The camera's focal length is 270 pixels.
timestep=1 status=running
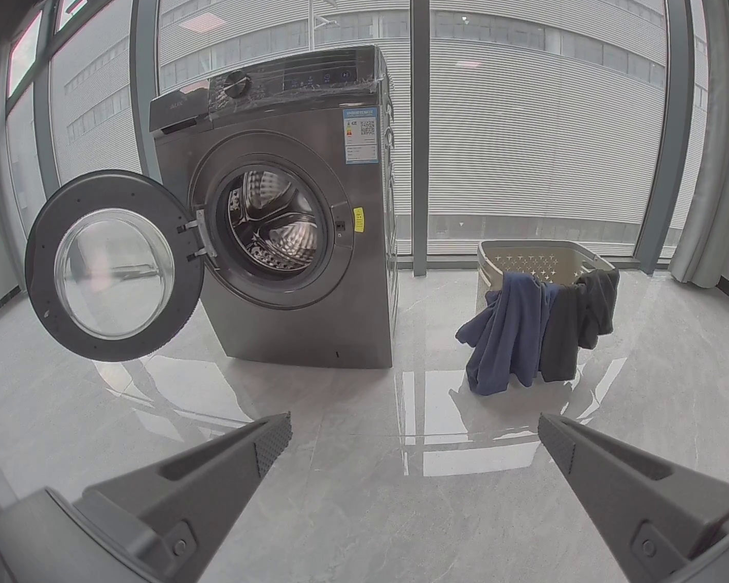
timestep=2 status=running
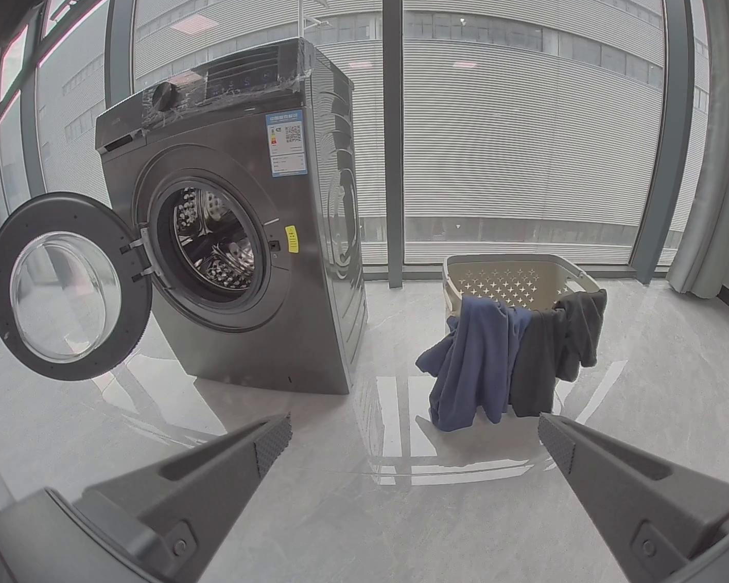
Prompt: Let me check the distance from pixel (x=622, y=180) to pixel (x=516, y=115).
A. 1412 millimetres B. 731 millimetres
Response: B

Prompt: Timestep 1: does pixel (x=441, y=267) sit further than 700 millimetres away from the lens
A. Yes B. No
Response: A

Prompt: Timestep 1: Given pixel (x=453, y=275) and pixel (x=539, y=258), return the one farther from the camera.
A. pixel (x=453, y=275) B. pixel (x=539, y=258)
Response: A

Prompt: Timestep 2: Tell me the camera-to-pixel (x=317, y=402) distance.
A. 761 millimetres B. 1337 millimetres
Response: A

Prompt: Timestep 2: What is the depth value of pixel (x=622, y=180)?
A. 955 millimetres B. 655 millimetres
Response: A

